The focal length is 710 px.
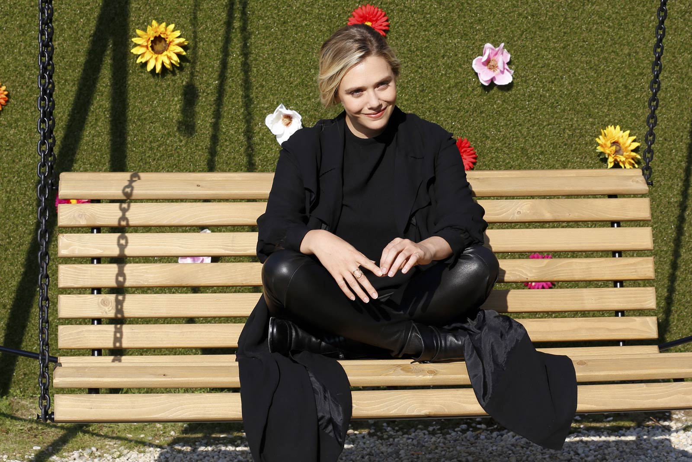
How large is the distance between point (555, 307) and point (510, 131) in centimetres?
125

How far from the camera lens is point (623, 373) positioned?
2.32 m

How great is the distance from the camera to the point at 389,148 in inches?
113

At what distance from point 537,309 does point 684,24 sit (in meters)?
2.12

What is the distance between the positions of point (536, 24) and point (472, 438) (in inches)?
93.1

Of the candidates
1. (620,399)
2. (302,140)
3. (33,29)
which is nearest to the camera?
(620,399)

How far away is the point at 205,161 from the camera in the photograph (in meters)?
4.02

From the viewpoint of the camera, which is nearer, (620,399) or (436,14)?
(620,399)

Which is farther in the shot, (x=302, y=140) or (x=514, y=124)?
(x=514, y=124)

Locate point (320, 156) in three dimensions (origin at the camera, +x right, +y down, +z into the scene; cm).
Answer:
(-10, -30, 281)

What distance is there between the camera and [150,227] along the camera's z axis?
12.9ft

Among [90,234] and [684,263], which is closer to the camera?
[90,234]

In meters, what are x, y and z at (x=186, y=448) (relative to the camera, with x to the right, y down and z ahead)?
(-0.82, 1.12, 3.66)

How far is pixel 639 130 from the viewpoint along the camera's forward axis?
4.16 metres

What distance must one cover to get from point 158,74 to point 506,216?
2.10 metres

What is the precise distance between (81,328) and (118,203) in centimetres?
62

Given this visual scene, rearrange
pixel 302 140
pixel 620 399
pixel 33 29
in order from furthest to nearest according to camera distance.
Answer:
pixel 33 29 > pixel 302 140 > pixel 620 399

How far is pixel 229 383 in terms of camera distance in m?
2.26

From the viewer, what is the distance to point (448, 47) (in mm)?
4086

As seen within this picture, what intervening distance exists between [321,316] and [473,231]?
65 centimetres

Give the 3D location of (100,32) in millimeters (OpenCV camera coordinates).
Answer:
(-1377, -1114, 3977)

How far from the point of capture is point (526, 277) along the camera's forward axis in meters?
3.25

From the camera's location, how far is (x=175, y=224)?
321 centimetres
